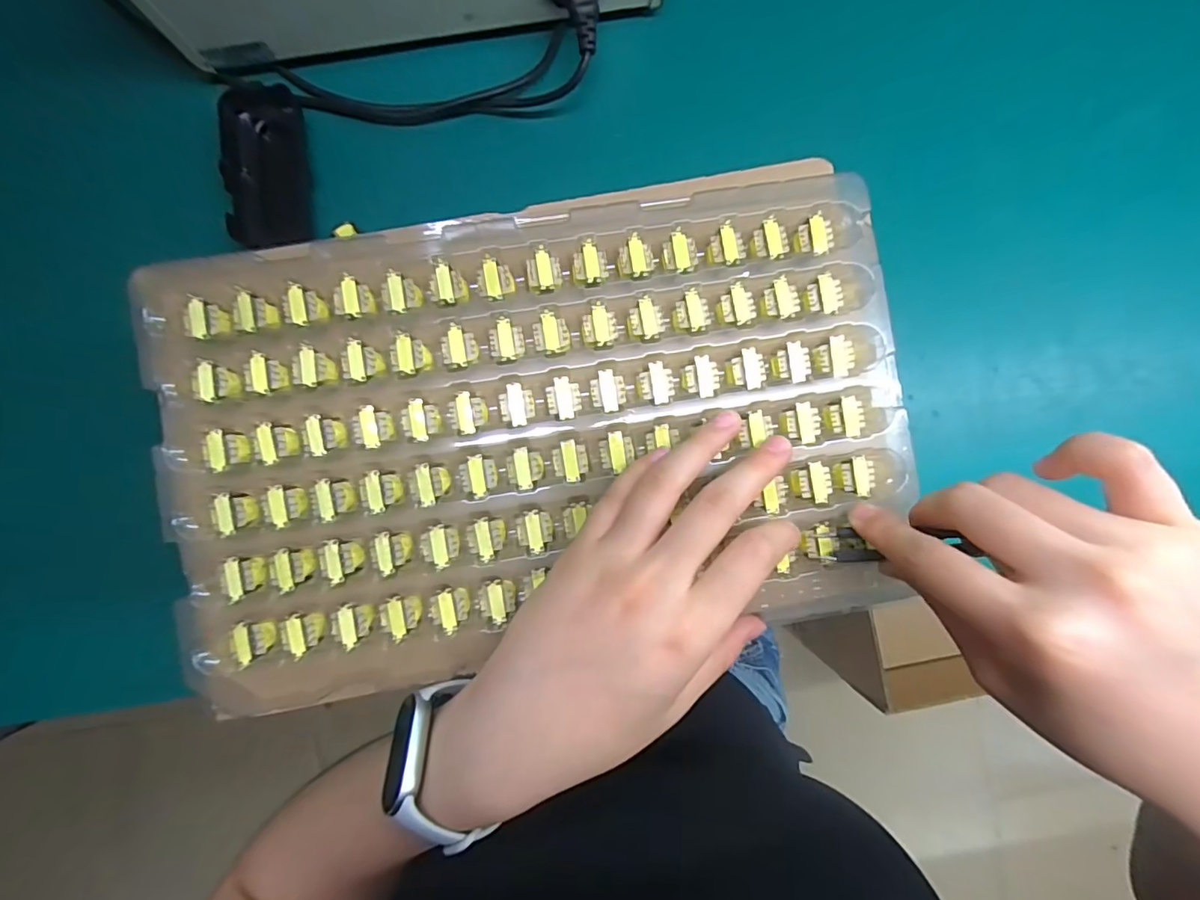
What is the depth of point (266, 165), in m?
0.342
